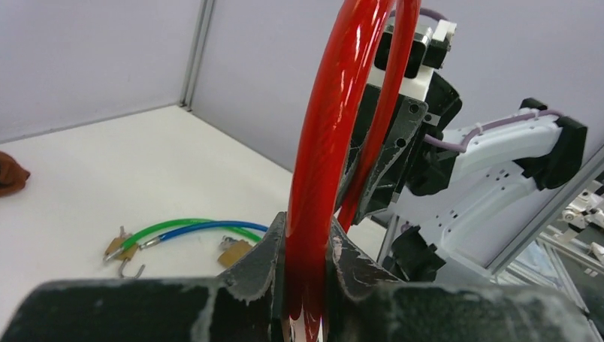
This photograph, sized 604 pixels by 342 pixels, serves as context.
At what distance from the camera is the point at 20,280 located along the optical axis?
0.42 metres

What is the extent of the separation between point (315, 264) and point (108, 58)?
2.687ft

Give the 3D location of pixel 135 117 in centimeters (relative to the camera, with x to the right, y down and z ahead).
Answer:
(-42.1, -13.5, 83.3)

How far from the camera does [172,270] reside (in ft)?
1.66

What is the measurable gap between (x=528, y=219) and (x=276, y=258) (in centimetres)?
88.9

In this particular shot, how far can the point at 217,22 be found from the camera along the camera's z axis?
0.92 meters

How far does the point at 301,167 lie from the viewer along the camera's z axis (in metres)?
0.09

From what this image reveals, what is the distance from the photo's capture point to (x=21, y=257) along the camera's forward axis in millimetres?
441

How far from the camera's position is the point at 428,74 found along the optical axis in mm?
291

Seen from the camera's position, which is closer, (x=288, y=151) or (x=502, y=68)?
(x=502, y=68)

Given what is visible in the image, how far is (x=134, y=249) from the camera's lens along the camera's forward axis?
503mm

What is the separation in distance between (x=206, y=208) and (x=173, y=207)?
0.06 metres

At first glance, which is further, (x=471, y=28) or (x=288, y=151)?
(x=288, y=151)

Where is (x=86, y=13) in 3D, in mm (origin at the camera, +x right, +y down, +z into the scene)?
(-419, -306, 642)

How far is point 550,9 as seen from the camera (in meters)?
0.63

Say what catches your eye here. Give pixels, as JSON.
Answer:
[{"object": "red cable", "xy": [325, 129]}]

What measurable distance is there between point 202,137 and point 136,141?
0.17 meters

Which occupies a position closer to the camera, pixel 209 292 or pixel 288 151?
pixel 209 292
